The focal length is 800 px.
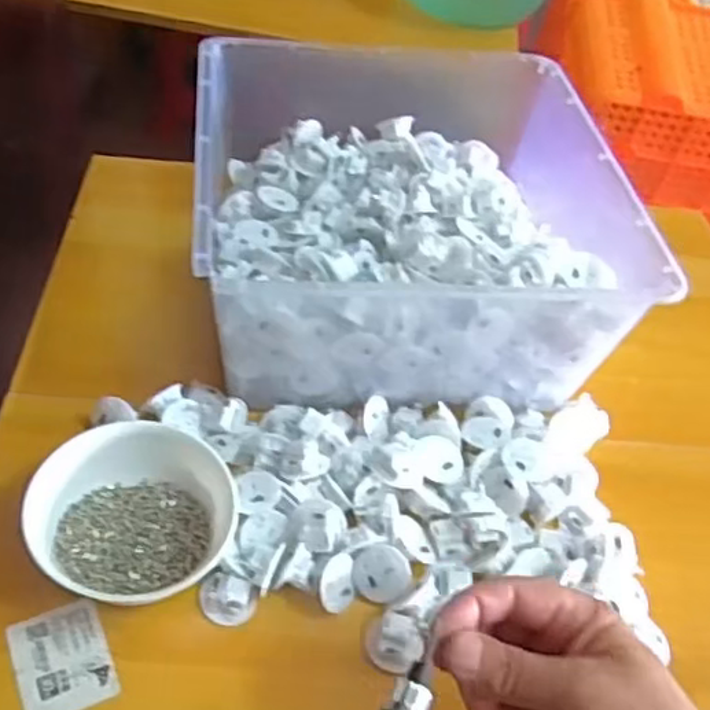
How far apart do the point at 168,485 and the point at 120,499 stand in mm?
31

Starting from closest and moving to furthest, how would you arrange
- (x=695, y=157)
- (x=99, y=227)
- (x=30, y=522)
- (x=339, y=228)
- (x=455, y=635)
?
1. (x=455, y=635)
2. (x=30, y=522)
3. (x=339, y=228)
4. (x=695, y=157)
5. (x=99, y=227)

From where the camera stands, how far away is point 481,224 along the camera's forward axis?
1.971ft

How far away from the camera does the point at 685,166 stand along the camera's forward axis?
3.093ft

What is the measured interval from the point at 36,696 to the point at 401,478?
24.2cm

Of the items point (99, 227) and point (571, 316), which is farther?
point (99, 227)

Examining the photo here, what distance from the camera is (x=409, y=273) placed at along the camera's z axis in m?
0.538

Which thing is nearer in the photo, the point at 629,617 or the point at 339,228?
the point at 629,617

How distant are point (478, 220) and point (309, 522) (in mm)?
261

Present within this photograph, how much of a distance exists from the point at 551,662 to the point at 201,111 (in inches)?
16.13

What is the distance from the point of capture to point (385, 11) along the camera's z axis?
1040mm

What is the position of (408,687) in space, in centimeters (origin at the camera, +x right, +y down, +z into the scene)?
(2.2, 14.0, 34.7)

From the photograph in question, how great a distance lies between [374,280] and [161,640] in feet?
0.833

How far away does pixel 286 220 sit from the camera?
1.957 ft

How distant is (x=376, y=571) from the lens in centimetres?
48.9

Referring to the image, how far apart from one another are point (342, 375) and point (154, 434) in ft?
0.435

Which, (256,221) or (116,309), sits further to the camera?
(116,309)

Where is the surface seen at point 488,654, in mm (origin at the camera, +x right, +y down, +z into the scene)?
(59, 134, 371)

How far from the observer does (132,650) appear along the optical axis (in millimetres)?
452

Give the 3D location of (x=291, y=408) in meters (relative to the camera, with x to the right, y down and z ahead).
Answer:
(-0.044, 0.036, 0.546)

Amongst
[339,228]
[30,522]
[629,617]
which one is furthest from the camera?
[339,228]

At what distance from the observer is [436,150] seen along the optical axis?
0.666 meters

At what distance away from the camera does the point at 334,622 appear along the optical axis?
477mm
